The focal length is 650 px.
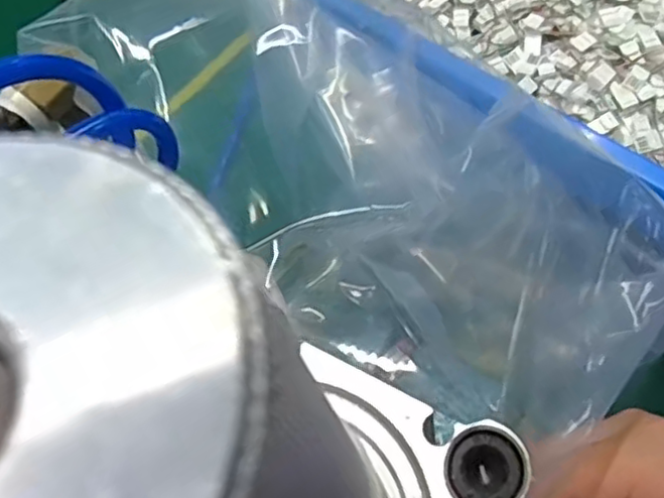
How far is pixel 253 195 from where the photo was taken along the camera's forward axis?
32.5 cm

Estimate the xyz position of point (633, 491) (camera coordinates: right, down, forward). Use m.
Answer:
(0.110, 0.087, 0.232)

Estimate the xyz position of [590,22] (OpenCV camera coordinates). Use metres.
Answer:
(0.179, -0.157, 0.414)

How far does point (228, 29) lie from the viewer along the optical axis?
1.078 ft

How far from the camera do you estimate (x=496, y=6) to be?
453mm

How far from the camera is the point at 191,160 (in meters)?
0.326

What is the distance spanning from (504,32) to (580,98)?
0.278ft

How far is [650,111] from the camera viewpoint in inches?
14.98

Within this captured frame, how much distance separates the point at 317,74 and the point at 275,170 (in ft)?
0.176

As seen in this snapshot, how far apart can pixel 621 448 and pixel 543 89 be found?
25.0 centimetres

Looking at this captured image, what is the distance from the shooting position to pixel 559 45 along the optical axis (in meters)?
0.414

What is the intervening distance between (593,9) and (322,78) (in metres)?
0.219

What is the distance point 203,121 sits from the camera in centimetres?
32.8

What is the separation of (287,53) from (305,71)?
0.48 inches

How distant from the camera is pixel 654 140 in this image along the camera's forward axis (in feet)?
1.226

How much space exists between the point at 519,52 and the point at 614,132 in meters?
0.090

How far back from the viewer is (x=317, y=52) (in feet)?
1.073

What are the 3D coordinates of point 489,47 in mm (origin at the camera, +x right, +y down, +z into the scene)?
(115, -148, 449)
